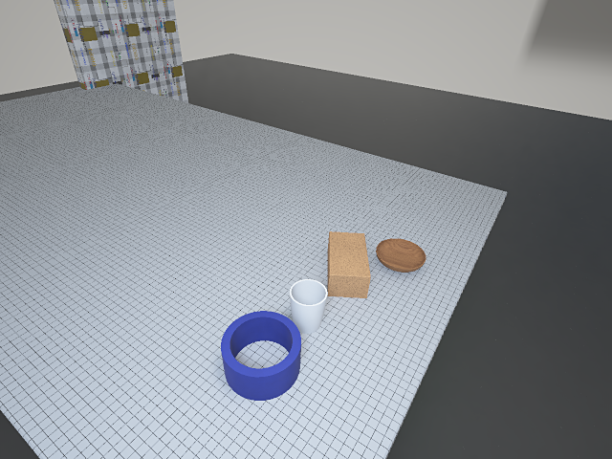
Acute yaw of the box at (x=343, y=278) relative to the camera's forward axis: 1°
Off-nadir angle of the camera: 55°
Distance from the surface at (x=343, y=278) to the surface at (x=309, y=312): 95 mm
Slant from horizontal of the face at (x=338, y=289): 90°
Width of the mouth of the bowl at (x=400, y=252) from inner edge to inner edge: 83 mm
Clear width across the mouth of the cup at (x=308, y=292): 47 mm
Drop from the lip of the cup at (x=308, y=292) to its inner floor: 55 mm
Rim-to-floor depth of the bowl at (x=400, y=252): 19 mm
